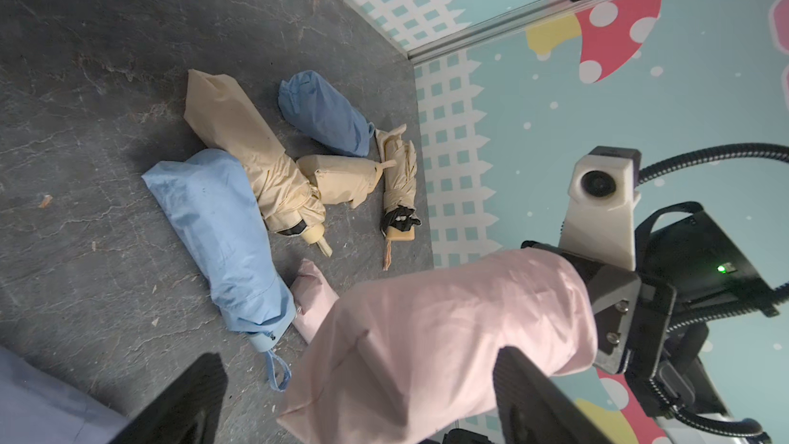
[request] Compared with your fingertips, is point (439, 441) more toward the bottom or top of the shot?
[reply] bottom
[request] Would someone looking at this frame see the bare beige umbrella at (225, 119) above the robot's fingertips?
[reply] yes
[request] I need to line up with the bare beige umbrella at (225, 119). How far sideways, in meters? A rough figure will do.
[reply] 0.11 m left
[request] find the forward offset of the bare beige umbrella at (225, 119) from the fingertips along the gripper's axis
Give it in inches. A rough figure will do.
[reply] 8 in
